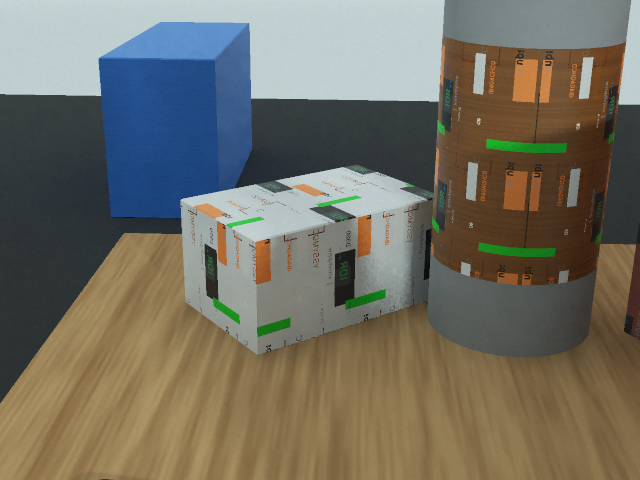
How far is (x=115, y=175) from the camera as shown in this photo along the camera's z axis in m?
2.856

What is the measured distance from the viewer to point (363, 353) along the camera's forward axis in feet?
1.490

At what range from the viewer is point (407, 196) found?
0.494m

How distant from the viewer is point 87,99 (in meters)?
4.645

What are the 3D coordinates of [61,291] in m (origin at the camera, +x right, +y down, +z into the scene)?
(-0.686, 0.137, 2.356)

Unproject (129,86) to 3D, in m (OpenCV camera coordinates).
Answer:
(-0.591, -0.476, 2.751)

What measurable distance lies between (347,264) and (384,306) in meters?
0.041

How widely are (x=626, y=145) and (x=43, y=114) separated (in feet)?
8.915

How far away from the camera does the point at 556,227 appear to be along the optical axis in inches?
16.83

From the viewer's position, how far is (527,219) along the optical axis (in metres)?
0.425

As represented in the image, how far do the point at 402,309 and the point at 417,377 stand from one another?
0.253ft

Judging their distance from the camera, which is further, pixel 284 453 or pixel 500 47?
pixel 500 47

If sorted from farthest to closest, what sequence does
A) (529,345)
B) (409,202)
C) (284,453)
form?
(409,202) → (529,345) → (284,453)

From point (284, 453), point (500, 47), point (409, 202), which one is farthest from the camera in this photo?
point (409, 202)

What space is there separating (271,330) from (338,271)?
1.88 inches

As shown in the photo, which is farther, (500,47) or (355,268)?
(355,268)

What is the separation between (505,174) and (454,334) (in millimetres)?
93

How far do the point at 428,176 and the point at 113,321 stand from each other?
2.951 meters

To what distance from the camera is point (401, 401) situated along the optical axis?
1.347 feet

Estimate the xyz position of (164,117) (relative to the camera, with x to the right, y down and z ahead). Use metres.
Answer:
(-0.487, -0.384, 2.781)

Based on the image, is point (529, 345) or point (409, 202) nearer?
point (529, 345)

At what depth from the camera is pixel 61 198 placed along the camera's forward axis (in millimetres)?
3094

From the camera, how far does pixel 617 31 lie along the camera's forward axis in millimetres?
407
